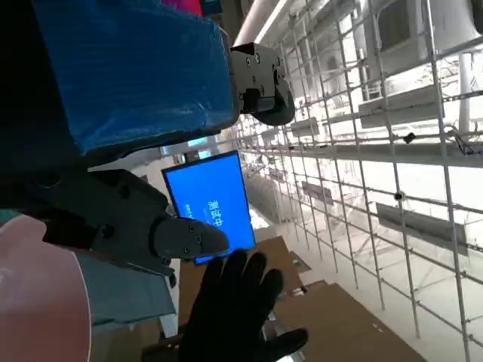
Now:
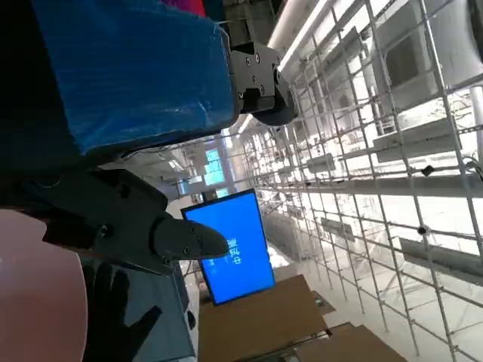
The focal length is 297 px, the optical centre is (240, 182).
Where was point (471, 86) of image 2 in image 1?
[461, 52]
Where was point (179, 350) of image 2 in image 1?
[160, 308]
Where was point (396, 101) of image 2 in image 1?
[385, 65]
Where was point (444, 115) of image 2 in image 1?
[431, 82]
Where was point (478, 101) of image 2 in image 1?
[465, 69]
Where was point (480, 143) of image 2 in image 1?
[463, 112]
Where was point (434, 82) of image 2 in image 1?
[424, 46]
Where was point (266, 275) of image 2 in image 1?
[246, 236]
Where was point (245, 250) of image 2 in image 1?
[227, 212]
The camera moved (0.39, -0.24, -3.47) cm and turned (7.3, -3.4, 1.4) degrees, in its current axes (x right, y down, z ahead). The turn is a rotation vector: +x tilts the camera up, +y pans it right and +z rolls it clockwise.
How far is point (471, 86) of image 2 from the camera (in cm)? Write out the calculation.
In image 1: (461, 52)
Lens distortion: small
With the camera's turn undone = (461, 52) rotated by (-7.3, 3.4, -1.4) degrees = (475, 85)
Parallax in x = 475 − 471 = 4 px, too small to triangulate
Estimated depth ≈ 243.2 cm
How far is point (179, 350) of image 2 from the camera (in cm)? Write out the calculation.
In image 1: (160, 308)
Lens distortion: small
With the camera's turn undone = (160, 308) rotated by (-7.3, 3.4, -1.4) degrees = (178, 355)
Parallax in y = 355 − 350 = 5 px, too small to triangulate
Estimated depth ≈ 110.2 cm
